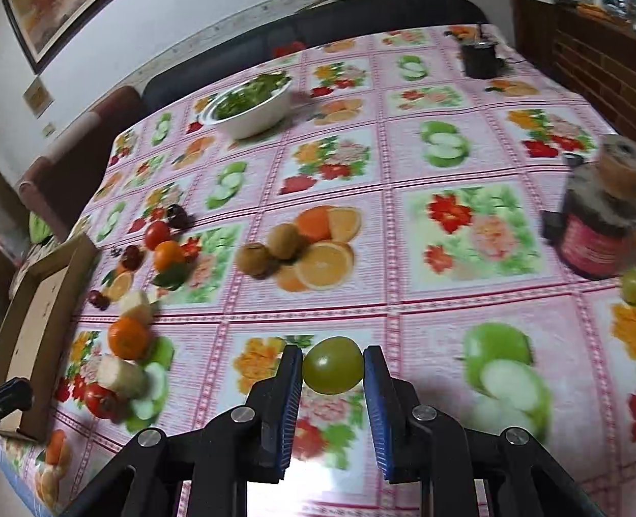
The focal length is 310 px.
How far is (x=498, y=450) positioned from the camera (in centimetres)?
5.9

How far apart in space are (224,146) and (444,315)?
0.396m

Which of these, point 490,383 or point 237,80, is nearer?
point 490,383

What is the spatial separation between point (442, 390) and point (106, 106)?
2003mm

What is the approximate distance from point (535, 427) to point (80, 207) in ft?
5.673

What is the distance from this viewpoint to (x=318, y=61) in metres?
0.484

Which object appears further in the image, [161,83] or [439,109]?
[161,83]

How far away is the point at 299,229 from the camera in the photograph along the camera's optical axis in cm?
26.4

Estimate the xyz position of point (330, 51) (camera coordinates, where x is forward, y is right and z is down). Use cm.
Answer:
(48.7, 2.0, -38.2)

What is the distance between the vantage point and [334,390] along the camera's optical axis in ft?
0.356

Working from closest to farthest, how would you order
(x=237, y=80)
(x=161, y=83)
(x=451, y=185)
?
(x=451, y=185) < (x=237, y=80) < (x=161, y=83)

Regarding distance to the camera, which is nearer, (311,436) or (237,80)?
(311,436)

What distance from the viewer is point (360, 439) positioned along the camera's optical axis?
0.461 feet

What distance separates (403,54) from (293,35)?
1.045m

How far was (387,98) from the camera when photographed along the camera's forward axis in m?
0.383

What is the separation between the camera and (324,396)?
0.164 metres

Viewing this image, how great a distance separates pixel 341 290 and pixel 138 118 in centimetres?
197.8

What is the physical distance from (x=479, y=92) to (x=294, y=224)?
0.983 feet

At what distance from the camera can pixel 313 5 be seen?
1211 millimetres

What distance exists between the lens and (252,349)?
0.201m

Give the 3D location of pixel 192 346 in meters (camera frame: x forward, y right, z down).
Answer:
(0.220, -0.097, 0.066)

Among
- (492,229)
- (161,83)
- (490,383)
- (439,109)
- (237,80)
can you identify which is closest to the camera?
(490,383)

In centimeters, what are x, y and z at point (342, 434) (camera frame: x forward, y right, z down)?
(14.6, 1.2, 9.2)
